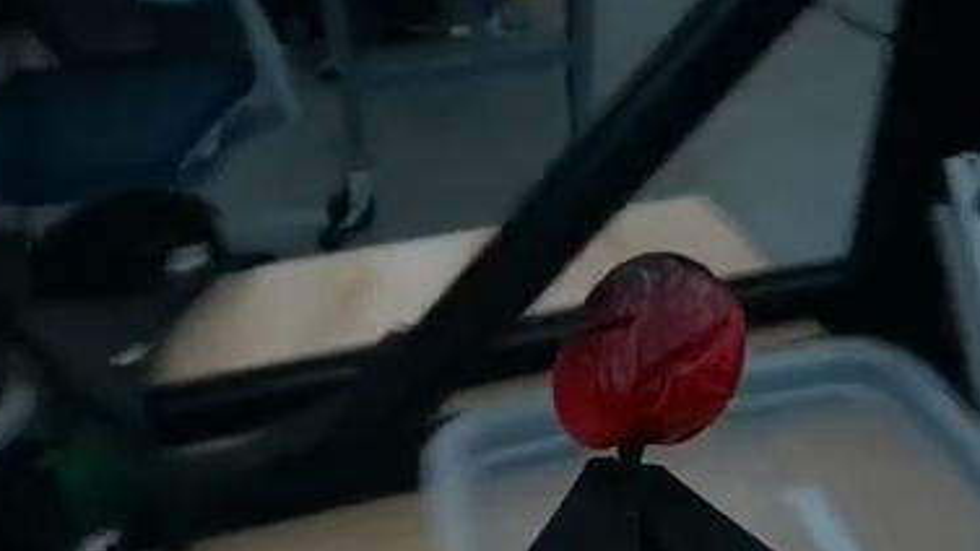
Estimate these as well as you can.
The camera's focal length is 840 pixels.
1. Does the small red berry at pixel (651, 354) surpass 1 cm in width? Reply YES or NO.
YES
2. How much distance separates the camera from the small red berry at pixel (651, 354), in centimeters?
approximately 10.4 cm
